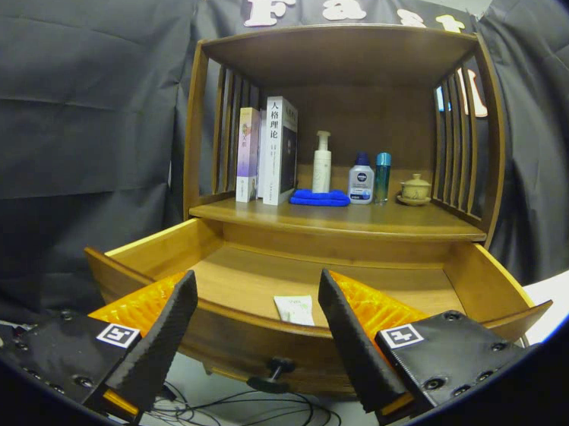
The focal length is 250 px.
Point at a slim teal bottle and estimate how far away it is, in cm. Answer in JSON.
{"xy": [381, 187], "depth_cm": 55.9}
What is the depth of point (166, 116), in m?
0.952
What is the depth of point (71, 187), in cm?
66.3
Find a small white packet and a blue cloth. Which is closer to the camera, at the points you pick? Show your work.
Small white packet: at (293, 305), depth ≈ 30.4 cm
Blue cloth: at (304, 197), depth ≈ 54.4 cm
Depths: 30.4 < 54.4
Closer: small white packet
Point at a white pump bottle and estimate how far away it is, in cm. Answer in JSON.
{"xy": [324, 156], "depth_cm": 59.3}
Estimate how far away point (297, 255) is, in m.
0.471
